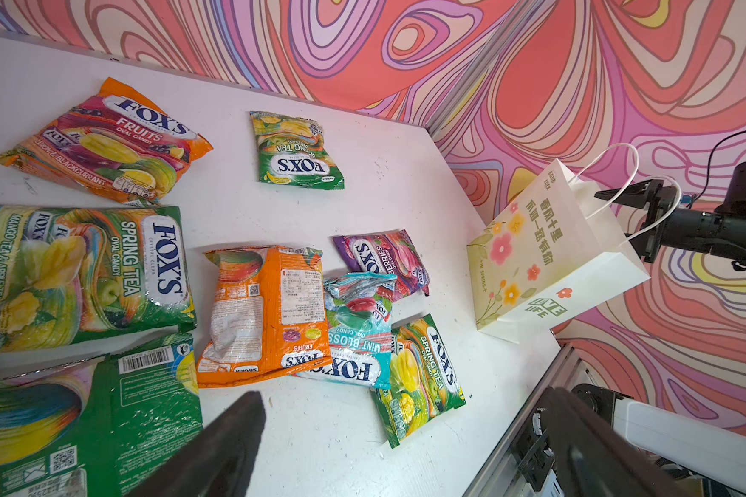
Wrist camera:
If the gripper pulled the orange packet at 269,320 sideways toward itself, which way would the orange packet at 269,320 slide, left or right, from the camera's view?
right
Would at least one of these be false in the camera view: 'the orange packet at 269,320 is right of the gripper', 'the gripper is left of the orange packet at 269,320'?
yes
Which side border of the image, right or left, has less space between it and the white paper bag at 552,262?
right
